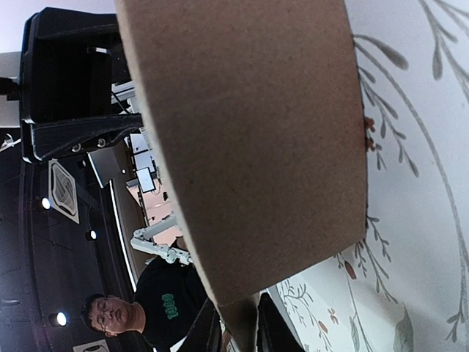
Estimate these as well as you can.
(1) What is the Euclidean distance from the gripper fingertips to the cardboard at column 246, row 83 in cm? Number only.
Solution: 8.4
